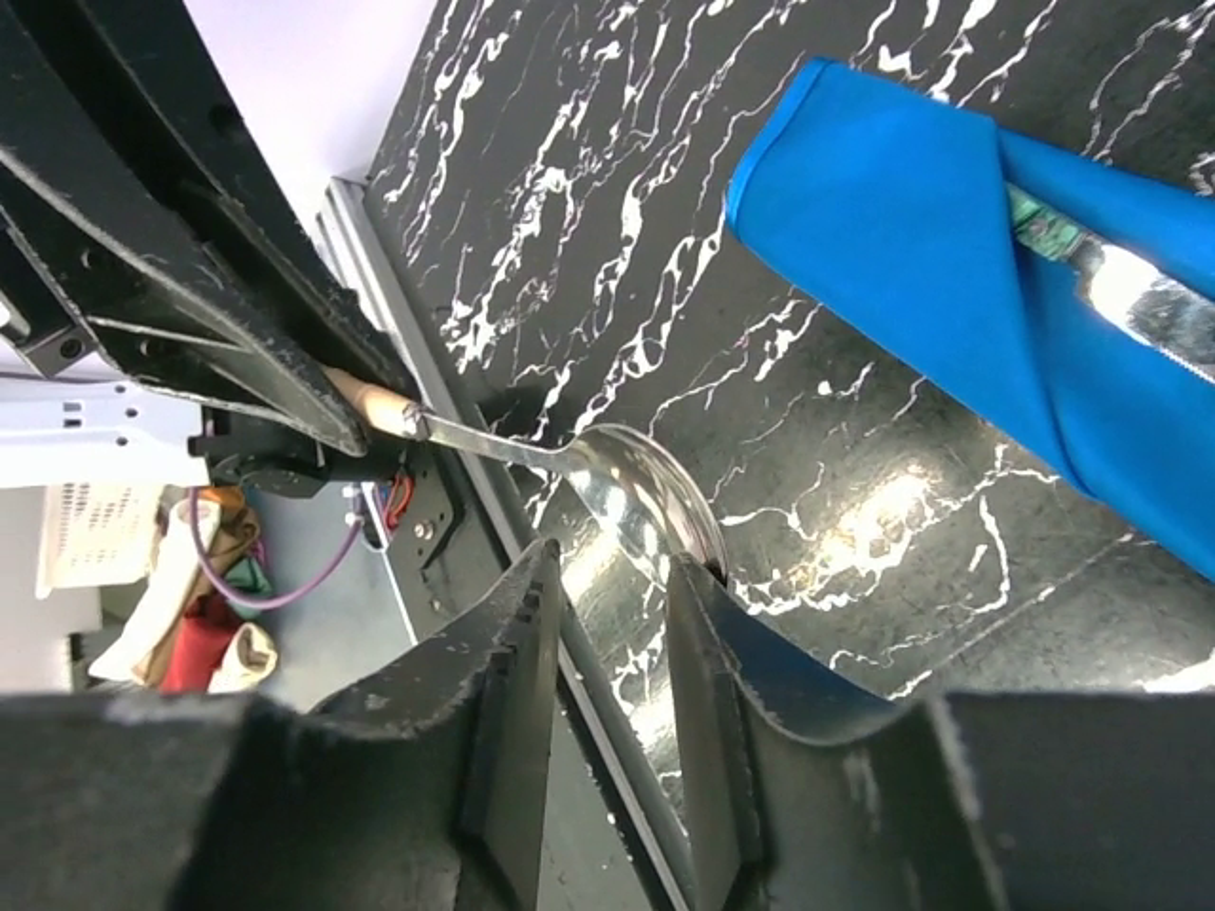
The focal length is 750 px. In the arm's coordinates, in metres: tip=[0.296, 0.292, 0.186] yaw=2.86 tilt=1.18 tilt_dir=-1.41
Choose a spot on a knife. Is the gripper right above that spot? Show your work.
Knife: pixel (1149, 304)
Where the gripper would land: (962, 552)
Gap right in the picture: about 0.067 m
Gap up in the picture: about 0.071 m
Picture right, in the arm's axes = (cos(yaw), sin(yaw)) = (cos(2.86), sin(2.86)) = (-0.961, 0.278)
Picture up, in the arm's axes = (-sin(yaw), cos(yaw)) = (-0.278, -0.961)
Move = gap right * picture right + gap up * picture up = 0.067 * (-0.961, 0.278) + 0.071 * (-0.278, -0.961) = (-0.084, -0.050) m
Goal = tip + move = (0.296, 0.292) + (-0.084, -0.050) = (0.212, 0.242) m
Length of the move = sqrt((-0.084)^2 + (-0.050)^2) = 0.098 m
Lined up (within 0.02 m)? 0.098 >= 0.02, so no
